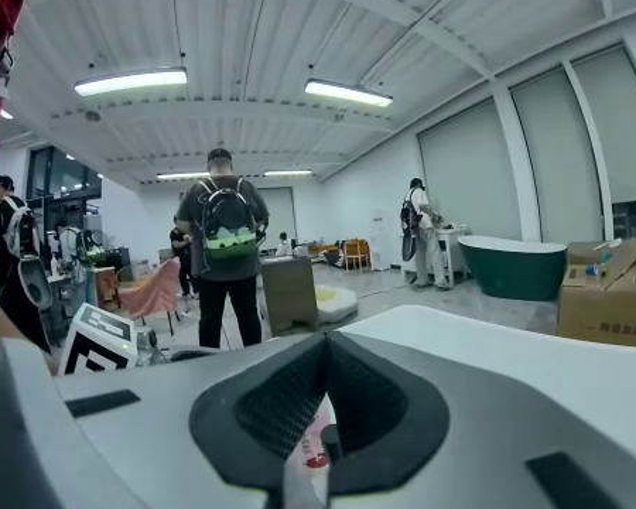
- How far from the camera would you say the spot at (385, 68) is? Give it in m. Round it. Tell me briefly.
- Roughly 2.1 metres.
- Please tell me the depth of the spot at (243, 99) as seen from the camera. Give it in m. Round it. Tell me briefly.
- Looks like 2.4 metres.
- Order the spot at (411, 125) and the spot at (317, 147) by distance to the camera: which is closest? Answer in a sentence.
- It's the spot at (411, 125).
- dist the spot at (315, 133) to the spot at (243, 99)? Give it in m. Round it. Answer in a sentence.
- It's about 1.7 metres.
